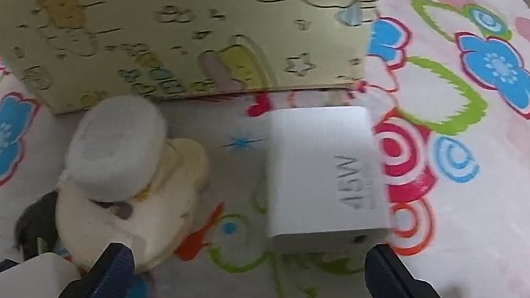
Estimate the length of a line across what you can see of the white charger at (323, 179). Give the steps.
True size ≈ 4.4 cm
Endpoints: (267, 181), (382, 178)
Size in pixels = √((382 - 267)² + (181 - 178)²) = 115 px
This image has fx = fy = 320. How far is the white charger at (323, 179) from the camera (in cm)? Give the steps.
Distance = focal length · true size / size in pixels = 320 · 4.4 / 115 = 12.2 cm
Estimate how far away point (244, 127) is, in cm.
16.6
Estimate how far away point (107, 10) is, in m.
0.12
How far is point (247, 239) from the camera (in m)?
0.14
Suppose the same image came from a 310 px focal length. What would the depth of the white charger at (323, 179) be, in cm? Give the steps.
Distance = focal length · true size / size in pixels = 310 · 4.4 / 115 = 11.9 cm
